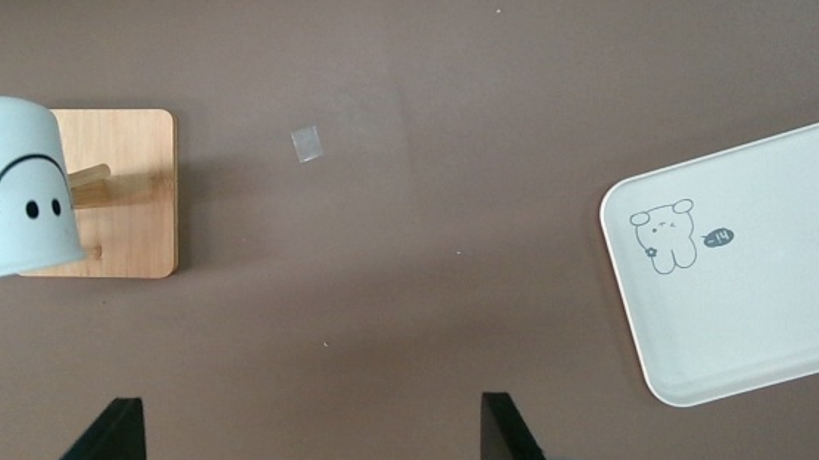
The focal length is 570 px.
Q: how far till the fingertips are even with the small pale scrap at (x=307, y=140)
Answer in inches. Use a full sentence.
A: The small pale scrap at (x=307, y=140) lies ahead of the gripper tips, along the gripper axis, by 15.1 in.
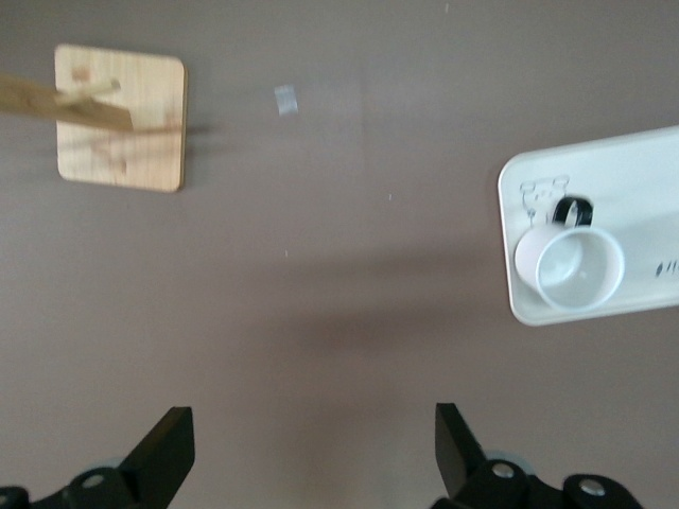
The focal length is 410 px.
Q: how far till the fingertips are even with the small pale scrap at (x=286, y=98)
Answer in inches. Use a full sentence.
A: The small pale scrap at (x=286, y=98) lies ahead of the gripper tips, along the gripper axis, by 14.1 in.
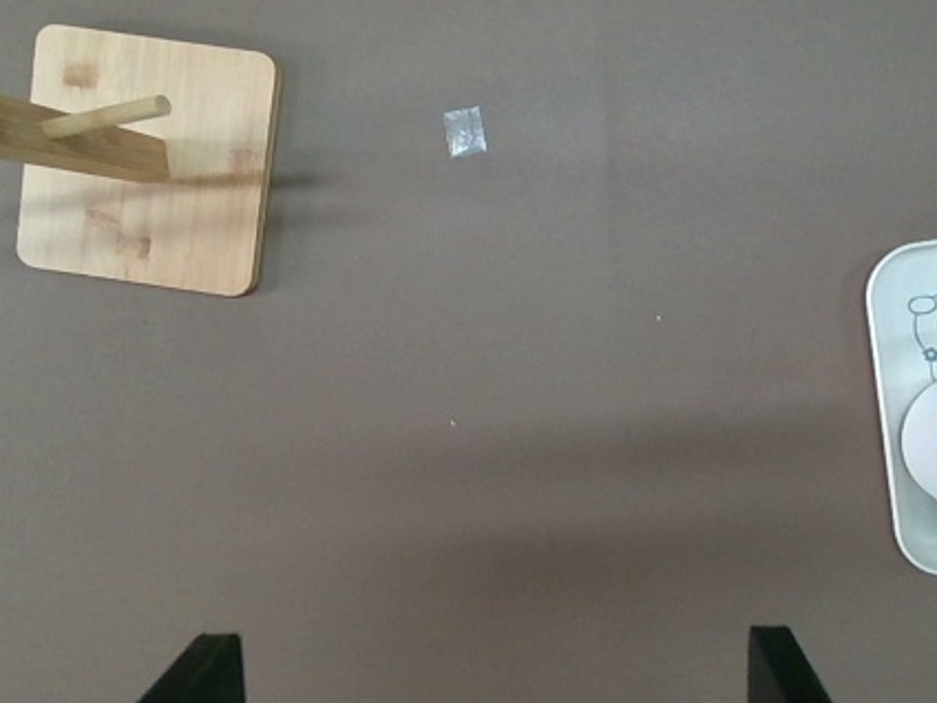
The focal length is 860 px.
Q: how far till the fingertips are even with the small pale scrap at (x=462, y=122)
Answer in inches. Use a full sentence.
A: The small pale scrap at (x=462, y=122) lies ahead of the gripper tips, along the gripper axis, by 16.1 in.
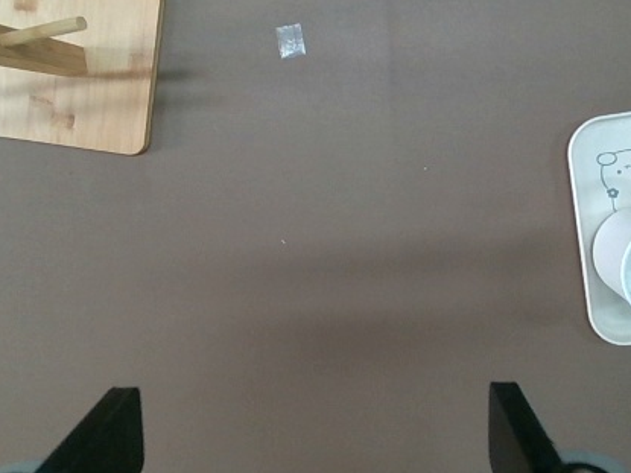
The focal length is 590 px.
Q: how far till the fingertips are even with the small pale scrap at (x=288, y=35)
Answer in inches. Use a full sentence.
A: The small pale scrap at (x=288, y=35) lies ahead of the gripper tips, along the gripper axis, by 16.0 in.
